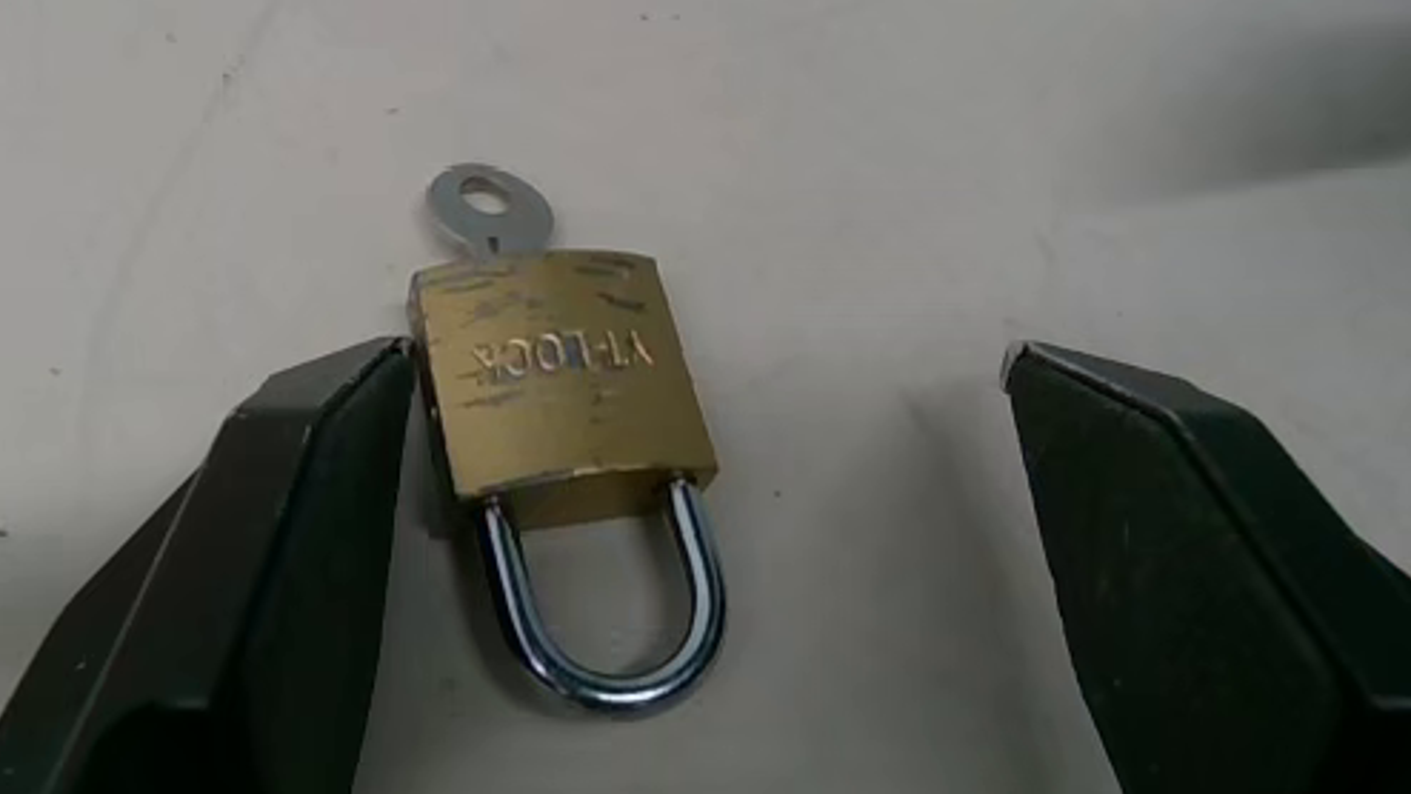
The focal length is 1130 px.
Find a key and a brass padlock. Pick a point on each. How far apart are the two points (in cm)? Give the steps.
Key: at (489, 215), depth ≈ 11.4 cm
Brass padlock: at (561, 372), depth ≈ 9.6 cm
Difference in the image plane ≈ 1.7 cm
Depth difference = 11.4 - 9.6 = 1.8 cm
Distance = √(difference in the image plane² + depth difference²) = √(1.7² + 1.8²) = 2.5 cm
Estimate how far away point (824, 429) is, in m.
0.109
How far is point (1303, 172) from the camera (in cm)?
14.6
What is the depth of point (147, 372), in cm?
9.8
